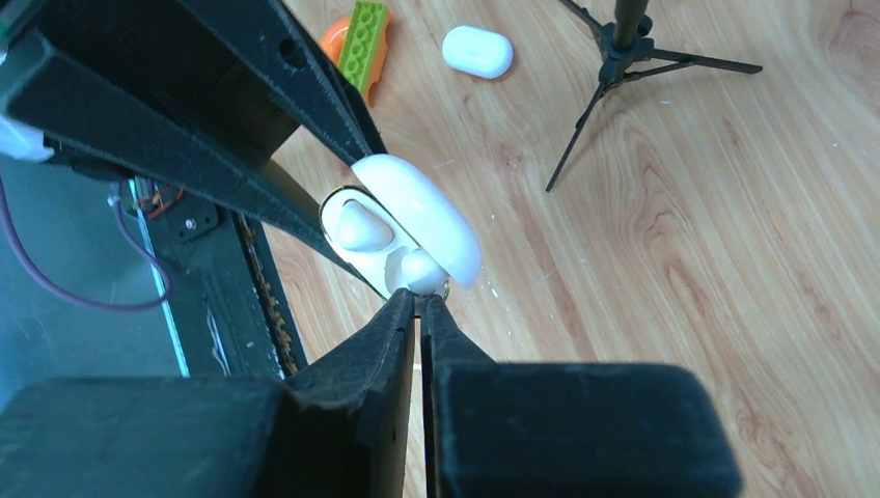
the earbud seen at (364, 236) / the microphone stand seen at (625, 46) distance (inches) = 10.5
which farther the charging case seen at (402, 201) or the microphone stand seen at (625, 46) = microphone stand
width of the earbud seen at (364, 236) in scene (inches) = 0.7
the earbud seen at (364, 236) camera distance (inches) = 5.5
